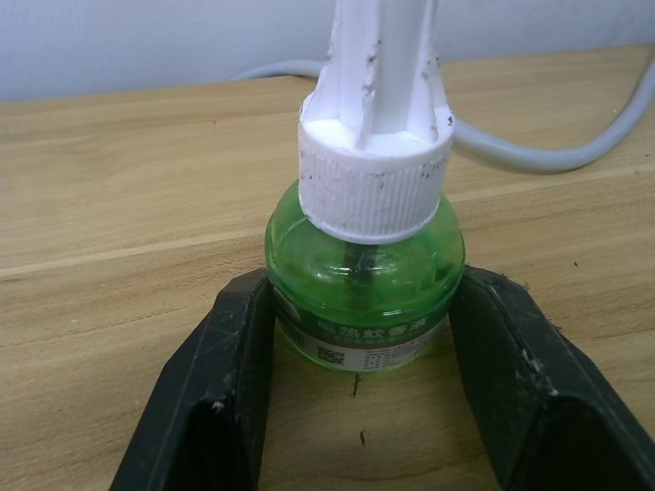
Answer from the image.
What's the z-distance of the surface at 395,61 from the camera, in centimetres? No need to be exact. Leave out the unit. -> 6
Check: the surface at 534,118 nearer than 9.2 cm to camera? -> nope
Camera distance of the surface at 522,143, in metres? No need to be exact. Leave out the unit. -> 0.16
